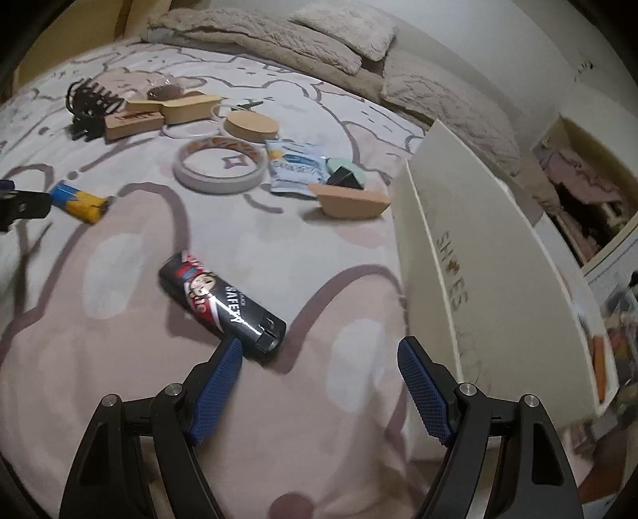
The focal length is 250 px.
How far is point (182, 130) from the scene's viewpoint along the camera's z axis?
0.706ft

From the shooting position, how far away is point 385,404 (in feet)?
0.431

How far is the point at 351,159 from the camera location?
30.0cm

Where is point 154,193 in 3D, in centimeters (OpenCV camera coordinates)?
(-13.1, -6.5, 15.4)

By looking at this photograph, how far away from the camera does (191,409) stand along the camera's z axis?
61 mm

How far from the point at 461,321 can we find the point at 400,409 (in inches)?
2.61

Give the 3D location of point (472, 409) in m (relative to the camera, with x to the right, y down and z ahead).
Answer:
(0.047, 0.041, 0.057)

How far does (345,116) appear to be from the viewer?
1.338 feet

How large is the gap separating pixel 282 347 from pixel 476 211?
15.2 cm

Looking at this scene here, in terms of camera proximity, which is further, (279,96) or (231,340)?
(279,96)

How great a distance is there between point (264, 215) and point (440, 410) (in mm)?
171

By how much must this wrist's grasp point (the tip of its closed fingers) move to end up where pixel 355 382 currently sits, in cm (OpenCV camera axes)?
(1.9, 2.6, 0.4)

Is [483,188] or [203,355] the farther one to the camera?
[483,188]

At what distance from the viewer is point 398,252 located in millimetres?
224

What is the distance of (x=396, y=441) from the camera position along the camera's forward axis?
4.71 inches

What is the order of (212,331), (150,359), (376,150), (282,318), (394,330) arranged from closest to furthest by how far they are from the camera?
(150,359), (212,331), (282,318), (394,330), (376,150)

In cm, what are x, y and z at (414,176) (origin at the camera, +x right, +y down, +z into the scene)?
(10.2, -10.9, 24.3)

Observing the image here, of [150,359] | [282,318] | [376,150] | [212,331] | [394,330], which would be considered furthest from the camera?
[376,150]

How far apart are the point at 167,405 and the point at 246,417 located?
0.175 ft

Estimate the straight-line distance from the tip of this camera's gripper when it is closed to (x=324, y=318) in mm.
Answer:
25

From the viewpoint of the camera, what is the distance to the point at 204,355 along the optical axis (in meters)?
0.112

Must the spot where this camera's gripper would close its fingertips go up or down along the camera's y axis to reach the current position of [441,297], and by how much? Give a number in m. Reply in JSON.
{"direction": "up", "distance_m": 0.022}

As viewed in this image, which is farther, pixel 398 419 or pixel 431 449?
pixel 398 419

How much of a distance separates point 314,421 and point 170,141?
28.1 centimetres

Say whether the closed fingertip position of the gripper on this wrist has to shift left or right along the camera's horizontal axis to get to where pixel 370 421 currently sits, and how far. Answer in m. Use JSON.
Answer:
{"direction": "right", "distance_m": 0.027}

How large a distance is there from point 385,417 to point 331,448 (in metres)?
0.039

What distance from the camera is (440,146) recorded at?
201mm
